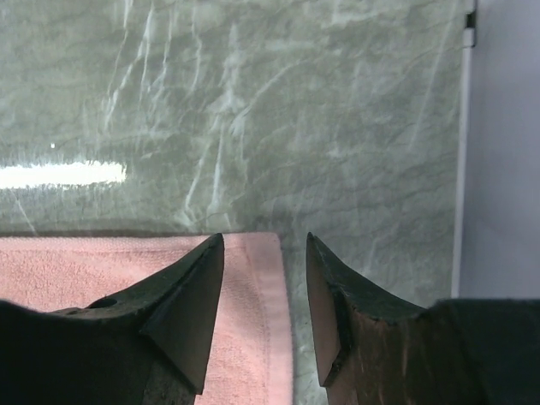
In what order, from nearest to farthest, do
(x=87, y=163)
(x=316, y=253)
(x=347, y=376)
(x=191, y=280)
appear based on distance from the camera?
(x=347, y=376) → (x=191, y=280) → (x=316, y=253) → (x=87, y=163)

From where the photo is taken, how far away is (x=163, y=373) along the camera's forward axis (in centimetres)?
7.4

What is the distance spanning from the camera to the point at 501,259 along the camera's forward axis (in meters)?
0.193

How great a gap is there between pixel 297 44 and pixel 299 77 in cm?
1.6

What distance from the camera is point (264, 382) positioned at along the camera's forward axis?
7.35 inches

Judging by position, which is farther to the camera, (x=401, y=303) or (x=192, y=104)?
(x=192, y=104)

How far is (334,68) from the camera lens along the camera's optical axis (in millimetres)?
166

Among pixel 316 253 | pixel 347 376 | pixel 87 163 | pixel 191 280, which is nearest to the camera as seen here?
pixel 347 376

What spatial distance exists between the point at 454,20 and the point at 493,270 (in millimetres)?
142

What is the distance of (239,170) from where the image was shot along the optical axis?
6.64 inches

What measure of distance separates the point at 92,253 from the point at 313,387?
141 mm

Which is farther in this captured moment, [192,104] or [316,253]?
[192,104]

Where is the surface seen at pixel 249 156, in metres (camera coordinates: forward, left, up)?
(0.168, 0.010, 0.023)

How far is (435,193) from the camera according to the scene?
7.14 inches

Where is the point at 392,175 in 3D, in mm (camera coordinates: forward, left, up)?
(177, -65, 15)

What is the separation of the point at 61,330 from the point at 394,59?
0.178 metres

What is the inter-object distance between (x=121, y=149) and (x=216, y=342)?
0.111 meters

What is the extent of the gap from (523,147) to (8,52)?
0.258 meters

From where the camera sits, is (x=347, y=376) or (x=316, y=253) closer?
(x=347, y=376)

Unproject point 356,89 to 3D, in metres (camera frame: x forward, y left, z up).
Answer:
(0.169, -0.044, 0.057)

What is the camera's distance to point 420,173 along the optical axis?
179mm

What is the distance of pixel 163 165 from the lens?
16.5 centimetres

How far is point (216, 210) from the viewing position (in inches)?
6.71
